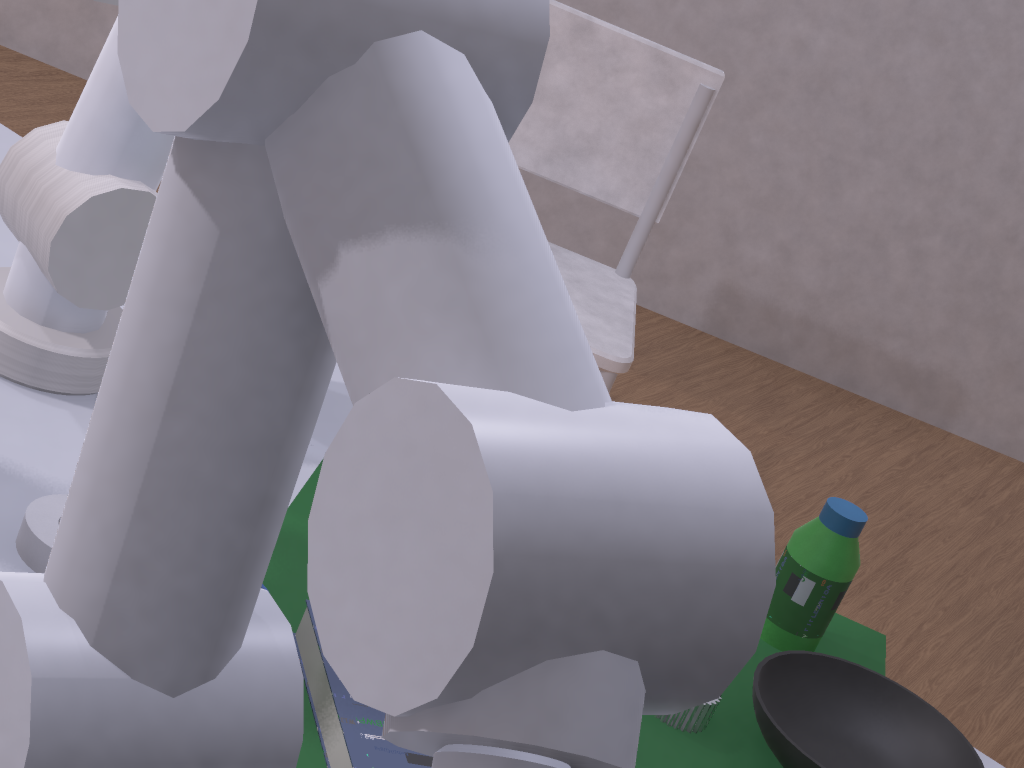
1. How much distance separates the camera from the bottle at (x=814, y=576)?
~1374mm.
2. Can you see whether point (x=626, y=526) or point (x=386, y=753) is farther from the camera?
Point (x=386, y=753).
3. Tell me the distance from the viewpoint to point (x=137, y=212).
~1284mm.
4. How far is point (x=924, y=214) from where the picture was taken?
~4761mm.
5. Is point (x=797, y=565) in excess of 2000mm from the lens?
Nope.
